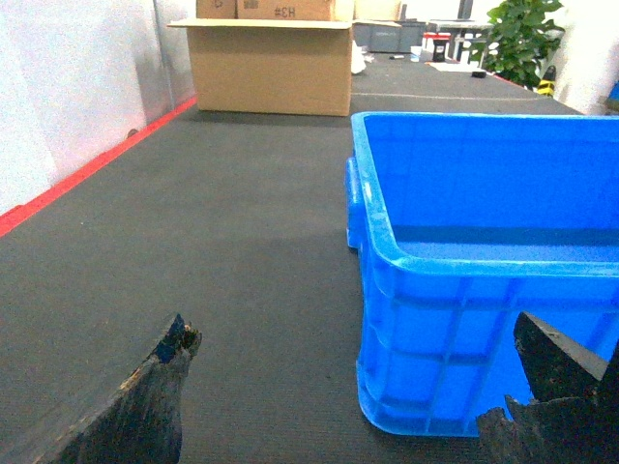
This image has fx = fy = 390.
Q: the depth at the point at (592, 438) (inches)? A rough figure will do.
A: I'd estimate 3 inches.
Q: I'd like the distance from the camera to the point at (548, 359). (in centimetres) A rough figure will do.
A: Close to 9 centimetres.
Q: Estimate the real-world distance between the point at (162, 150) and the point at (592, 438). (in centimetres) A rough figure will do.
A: I get 94 centimetres.
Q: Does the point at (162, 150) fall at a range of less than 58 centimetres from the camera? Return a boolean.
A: False
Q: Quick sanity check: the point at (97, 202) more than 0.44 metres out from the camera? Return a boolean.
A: True
